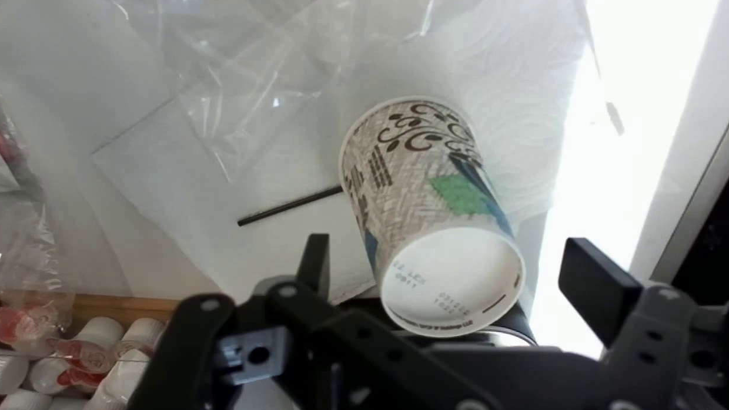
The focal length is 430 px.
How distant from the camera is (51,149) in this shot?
0.263 m

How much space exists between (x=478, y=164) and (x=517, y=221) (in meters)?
0.104

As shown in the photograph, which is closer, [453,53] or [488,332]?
[453,53]

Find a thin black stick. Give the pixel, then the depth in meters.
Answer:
(289,204), 0.288 meters

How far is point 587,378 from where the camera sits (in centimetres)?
8.7

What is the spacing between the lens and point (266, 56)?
0.237m

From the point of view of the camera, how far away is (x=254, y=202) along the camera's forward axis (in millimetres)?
287

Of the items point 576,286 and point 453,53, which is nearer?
point 576,286

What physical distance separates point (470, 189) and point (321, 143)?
0.366 ft

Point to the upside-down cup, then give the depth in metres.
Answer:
[433,212], 0.178 metres

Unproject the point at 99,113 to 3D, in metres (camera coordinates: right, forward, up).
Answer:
(-0.155, 0.252, 0.053)

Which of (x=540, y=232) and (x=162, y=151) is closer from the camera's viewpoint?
(x=162, y=151)

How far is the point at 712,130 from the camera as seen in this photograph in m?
0.271

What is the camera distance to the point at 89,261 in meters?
0.309

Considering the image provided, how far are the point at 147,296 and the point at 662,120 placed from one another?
14.82 inches

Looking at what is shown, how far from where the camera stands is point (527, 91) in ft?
0.832

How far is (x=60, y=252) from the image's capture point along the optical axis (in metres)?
0.293

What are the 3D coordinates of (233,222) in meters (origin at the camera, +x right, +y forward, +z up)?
(-0.090, 0.295, -0.012)

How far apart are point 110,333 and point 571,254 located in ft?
1.057
